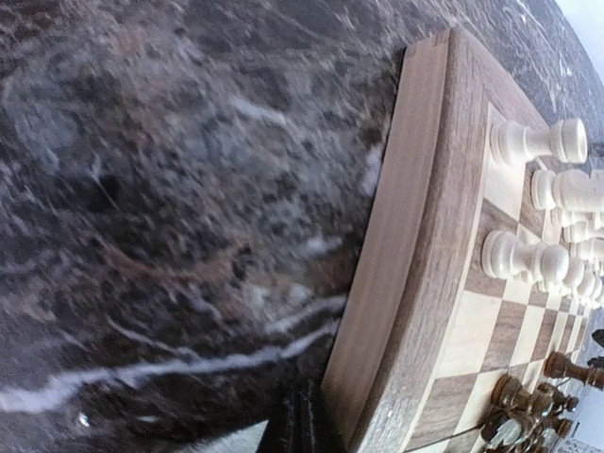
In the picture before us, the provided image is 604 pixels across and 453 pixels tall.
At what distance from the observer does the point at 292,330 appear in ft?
0.307

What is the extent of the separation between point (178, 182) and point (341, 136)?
0.050 metres

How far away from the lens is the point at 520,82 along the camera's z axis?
0.148m

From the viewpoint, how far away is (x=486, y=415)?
11.4cm

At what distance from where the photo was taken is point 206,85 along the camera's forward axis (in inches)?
3.01

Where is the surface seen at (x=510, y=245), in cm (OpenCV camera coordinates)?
(7.0, 0.6, 8.9)

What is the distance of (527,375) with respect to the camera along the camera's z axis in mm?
131

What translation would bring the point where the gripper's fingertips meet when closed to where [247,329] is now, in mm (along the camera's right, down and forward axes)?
(-15, -25, -5)

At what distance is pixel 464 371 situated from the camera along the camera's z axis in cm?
9.6

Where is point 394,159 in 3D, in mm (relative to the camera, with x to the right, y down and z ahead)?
(31, -21, 95)

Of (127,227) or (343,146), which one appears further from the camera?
(343,146)

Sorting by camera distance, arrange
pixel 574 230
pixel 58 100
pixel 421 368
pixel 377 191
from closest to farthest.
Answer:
pixel 58 100
pixel 421 368
pixel 377 191
pixel 574 230

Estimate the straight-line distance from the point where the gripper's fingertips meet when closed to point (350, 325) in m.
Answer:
0.029

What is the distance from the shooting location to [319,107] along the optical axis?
0.299ft

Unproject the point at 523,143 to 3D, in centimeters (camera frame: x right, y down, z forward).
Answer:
(7.7, -2.8, 8.7)

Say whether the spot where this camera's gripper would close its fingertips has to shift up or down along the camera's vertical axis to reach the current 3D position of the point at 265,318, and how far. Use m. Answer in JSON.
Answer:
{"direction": "up", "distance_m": 0.028}

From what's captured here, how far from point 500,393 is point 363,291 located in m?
0.093

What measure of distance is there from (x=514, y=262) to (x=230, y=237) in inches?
3.51

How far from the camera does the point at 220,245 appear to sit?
82 millimetres

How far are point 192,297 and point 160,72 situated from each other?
0.059 metres

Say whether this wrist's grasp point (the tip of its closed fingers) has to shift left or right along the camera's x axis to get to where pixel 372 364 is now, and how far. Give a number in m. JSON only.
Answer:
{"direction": "right", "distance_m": 0.018}

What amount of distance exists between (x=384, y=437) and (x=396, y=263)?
0.052 meters

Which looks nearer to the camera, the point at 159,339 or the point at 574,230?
the point at 159,339

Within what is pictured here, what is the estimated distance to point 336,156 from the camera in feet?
0.311

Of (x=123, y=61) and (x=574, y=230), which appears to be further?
(x=574, y=230)

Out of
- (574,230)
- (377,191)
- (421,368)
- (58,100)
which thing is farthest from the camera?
(574,230)

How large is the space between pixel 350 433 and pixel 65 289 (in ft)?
0.275
